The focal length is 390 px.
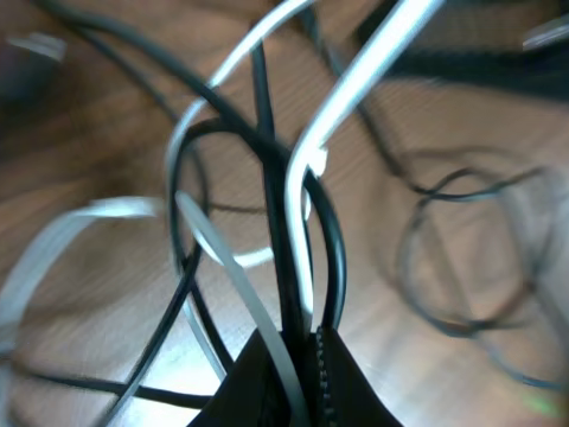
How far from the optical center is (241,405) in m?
0.06

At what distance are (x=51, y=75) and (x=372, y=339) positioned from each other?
249 millimetres

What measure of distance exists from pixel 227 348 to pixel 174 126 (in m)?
0.13

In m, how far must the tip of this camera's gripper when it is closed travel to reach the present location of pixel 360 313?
0.17

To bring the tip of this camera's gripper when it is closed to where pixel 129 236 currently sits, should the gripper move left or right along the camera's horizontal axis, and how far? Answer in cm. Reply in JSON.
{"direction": "left", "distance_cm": 8.7}

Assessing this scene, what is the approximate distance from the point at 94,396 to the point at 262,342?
168 millimetres

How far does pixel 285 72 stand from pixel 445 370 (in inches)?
9.54

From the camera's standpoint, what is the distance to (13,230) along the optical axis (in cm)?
19.5

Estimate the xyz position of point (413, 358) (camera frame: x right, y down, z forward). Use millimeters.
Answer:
(93, 104, 272)

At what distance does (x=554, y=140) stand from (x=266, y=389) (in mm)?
373

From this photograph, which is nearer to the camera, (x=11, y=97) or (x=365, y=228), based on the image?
(x=11, y=97)

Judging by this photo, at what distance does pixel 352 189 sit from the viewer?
26.2 centimetres

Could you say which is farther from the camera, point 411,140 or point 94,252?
point 411,140

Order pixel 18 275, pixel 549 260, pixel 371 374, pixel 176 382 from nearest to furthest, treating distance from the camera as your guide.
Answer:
1. pixel 18 275
2. pixel 176 382
3. pixel 371 374
4. pixel 549 260

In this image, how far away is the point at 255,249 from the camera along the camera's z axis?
237mm

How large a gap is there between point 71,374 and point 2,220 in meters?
0.09

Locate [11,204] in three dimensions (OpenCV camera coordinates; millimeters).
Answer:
(-136, -4, 195)

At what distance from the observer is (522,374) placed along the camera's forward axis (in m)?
0.31

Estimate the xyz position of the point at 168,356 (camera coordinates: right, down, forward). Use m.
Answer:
(-0.064, 0.080, 0.217)

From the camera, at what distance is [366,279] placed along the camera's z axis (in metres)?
0.26

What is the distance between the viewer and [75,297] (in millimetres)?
203

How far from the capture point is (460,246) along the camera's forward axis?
29.2 cm

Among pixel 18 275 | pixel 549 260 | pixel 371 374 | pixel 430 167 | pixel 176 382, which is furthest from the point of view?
pixel 549 260

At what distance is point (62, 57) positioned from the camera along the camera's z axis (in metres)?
0.21

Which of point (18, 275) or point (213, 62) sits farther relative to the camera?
point (213, 62)

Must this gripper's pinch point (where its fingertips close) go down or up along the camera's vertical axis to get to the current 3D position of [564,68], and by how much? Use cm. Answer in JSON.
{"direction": "up", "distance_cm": 7.4}

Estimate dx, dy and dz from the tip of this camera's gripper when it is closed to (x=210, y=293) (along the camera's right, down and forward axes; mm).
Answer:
(-46, 13, 132)
